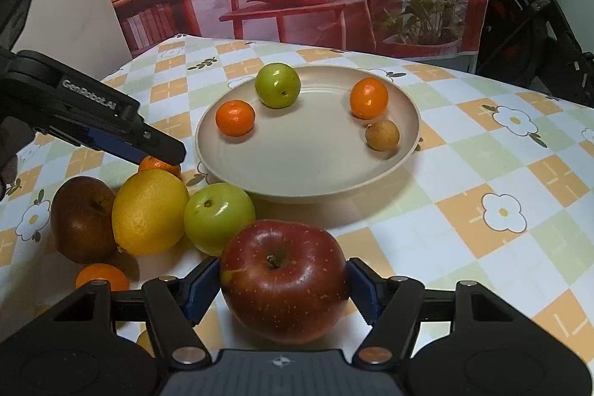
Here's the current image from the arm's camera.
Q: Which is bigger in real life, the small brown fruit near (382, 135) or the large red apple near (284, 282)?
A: large red apple
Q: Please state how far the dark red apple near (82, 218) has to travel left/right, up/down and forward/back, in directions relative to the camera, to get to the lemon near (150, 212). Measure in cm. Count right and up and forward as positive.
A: 5.6, 0.6, -0.1
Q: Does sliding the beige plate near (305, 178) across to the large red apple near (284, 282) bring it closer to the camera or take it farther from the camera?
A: closer
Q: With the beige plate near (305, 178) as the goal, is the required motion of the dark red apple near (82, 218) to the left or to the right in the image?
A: right
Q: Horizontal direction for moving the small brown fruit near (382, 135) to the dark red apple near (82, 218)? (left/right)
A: left
